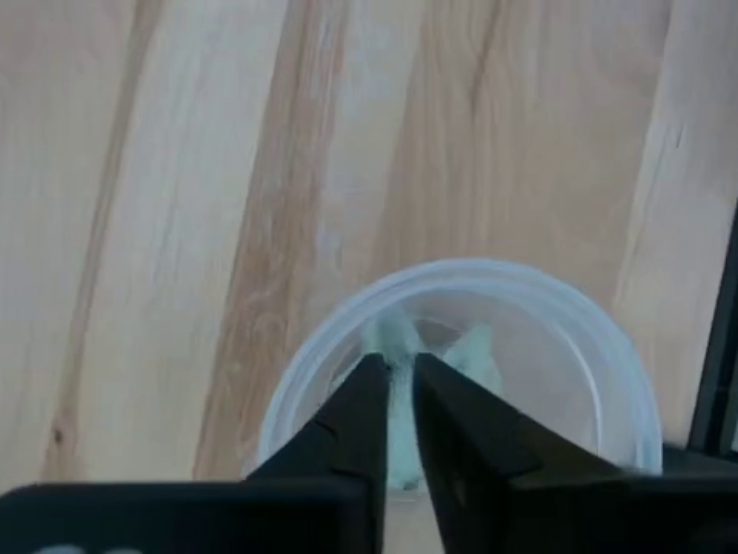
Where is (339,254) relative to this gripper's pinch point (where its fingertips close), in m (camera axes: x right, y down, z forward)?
(-0.016, -0.028, 0.058)

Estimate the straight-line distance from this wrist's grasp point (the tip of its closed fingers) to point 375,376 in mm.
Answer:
18

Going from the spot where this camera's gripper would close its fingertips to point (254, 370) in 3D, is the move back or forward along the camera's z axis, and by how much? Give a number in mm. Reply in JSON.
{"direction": "forward", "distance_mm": 54}

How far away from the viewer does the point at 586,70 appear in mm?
183

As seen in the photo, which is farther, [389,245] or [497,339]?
[389,245]

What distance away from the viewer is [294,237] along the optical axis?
0.543 ft

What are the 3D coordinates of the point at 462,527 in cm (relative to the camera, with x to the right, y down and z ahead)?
(1.4, 3.8, 7.5)

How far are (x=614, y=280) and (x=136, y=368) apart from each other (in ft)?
0.558

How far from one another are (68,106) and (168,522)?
15.9 cm

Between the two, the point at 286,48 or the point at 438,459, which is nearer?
the point at 438,459

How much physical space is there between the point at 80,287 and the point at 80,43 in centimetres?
7.7

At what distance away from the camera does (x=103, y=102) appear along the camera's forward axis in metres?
0.154

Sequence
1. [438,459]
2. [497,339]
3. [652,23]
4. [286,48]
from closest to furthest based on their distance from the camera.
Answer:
[438,459], [497,339], [286,48], [652,23]

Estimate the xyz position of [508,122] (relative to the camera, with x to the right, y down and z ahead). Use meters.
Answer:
(0.049, -0.055, 0.178)

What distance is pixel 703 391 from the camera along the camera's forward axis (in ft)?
0.637

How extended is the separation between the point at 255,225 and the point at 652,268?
0.146 metres

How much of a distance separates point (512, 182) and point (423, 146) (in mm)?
35

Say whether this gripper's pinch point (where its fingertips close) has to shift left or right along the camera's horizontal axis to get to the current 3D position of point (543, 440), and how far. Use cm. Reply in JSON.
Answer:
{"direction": "right", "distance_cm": 1.8}

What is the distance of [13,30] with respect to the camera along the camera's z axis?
5.87 inches

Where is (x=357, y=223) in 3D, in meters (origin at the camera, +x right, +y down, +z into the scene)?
(-0.004, -0.018, 0.169)

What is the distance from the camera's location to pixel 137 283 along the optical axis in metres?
0.157

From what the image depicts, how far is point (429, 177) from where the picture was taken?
17.3cm

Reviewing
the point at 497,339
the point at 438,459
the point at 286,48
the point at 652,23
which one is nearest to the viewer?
the point at 438,459

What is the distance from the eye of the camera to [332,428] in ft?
0.232

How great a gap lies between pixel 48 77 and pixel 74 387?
9.8 centimetres

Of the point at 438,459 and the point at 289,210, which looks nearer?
the point at 438,459

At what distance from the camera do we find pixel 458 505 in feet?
0.249
